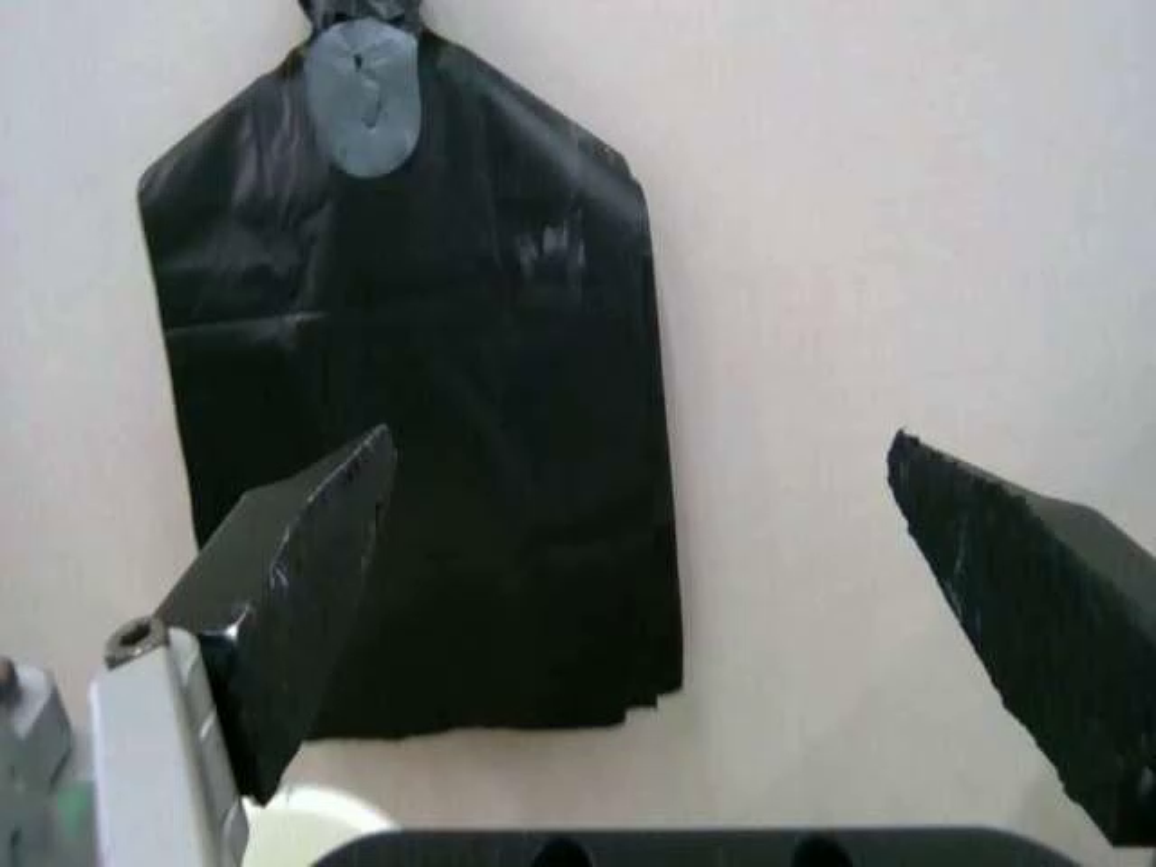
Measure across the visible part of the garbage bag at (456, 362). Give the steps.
Physical size ≈ 31.8 cm
Endpoints: (175, 386), (659, 346)
Size in the image = sqrt((659 - 175)^2 + (386 - 346)^2) = 486 px
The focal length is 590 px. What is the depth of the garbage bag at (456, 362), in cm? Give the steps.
Distance = focal length * physical size / size in the image = 590 * 31.8 / 486 = 38.6 cm
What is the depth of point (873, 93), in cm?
35.1
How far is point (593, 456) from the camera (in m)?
0.377
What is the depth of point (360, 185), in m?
0.343
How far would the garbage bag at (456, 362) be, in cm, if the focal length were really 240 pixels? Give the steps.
Distance = focal length * physical size / size in the image = 240 * 31.8 / 486 = 15.7 cm
